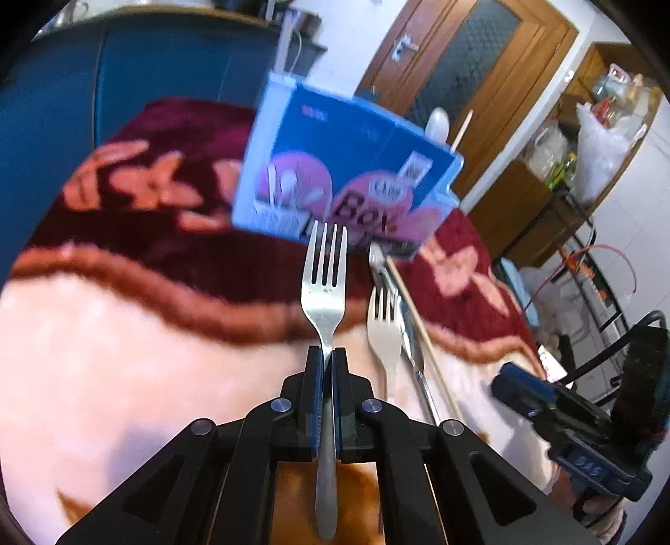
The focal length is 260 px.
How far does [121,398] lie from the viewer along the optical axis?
0.089m

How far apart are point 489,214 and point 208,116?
50.20 inches

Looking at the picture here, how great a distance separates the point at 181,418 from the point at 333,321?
9.2cm

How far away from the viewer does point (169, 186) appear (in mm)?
193

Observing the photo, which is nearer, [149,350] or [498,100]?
[149,350]

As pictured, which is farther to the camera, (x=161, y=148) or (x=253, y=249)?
(x=161, y=148)

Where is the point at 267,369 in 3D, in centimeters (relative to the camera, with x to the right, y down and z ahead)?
(-3.4, 4.5, 13.4)

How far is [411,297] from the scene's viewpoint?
0.218 m

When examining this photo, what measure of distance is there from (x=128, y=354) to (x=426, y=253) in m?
0.321

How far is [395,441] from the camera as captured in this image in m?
0.061

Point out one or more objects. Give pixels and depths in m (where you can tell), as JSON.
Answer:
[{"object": "metal utensil", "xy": [413, 348], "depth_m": 0.176}, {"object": "wooden chopstick", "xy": [419, 323], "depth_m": 0.191}, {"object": "wire rack", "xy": [595, 285]}, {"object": "pale fork", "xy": [384, 331], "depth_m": 0.179}, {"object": "steel fork", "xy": [325, 289], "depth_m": 0.134}, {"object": "blue-and-pink utensil box", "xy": [348, 185], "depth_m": 0.168}]

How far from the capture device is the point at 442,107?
3.444ft

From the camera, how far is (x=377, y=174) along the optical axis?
163 millimetres

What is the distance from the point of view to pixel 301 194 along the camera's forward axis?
6.79 inches

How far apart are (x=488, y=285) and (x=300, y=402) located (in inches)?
12.25

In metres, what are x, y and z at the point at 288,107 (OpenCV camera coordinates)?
(-0.024, -0.104, 0.124)

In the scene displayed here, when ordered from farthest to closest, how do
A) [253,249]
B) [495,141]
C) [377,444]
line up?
[495,141]
[253,249]
[377,444]

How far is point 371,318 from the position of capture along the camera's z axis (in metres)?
0.180
